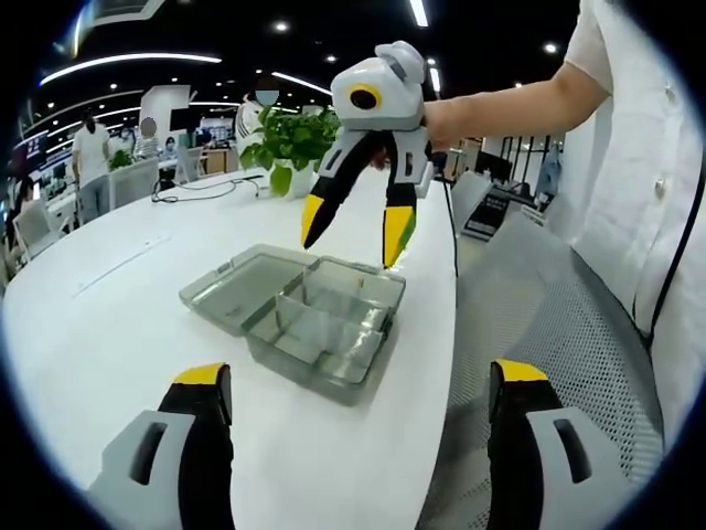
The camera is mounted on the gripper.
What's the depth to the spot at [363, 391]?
The depth is 19.3 centimetres.
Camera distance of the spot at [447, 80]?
Roughly 323.3 centimetres.
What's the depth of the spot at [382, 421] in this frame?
Close to 16.7 centimetres.
